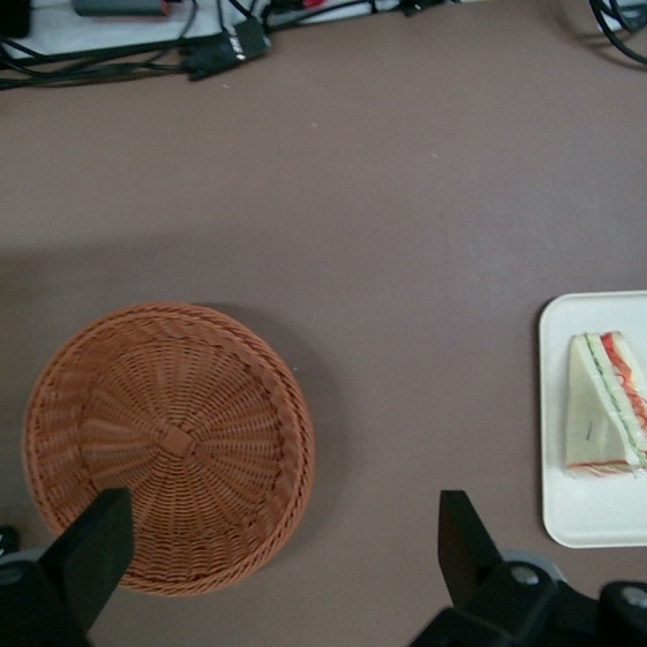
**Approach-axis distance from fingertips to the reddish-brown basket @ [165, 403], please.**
378 millimeters.

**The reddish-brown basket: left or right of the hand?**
Left.

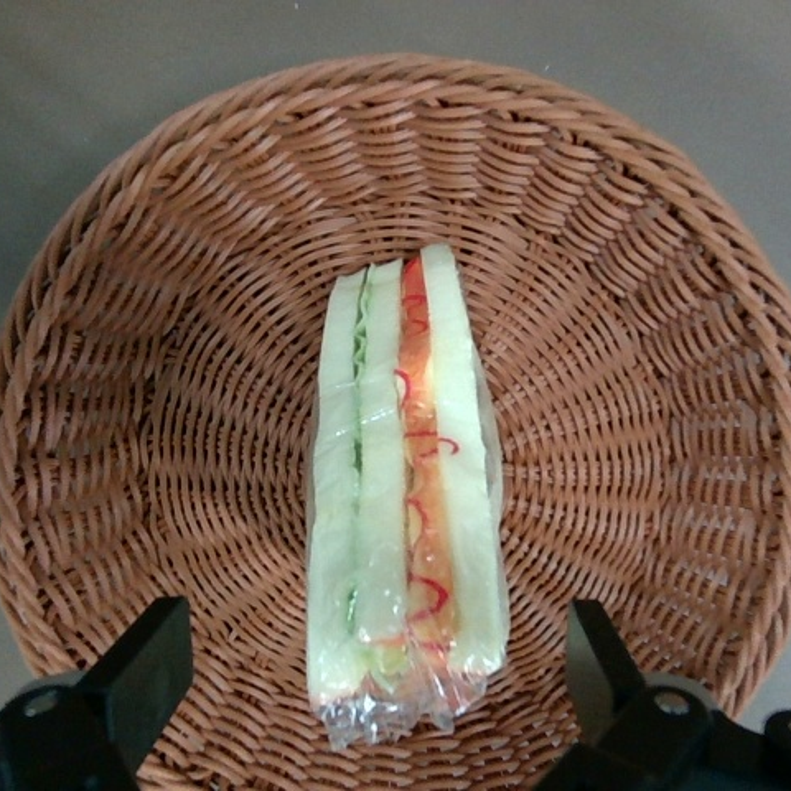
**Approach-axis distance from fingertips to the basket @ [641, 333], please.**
103 millimeters.

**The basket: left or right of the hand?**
Right.

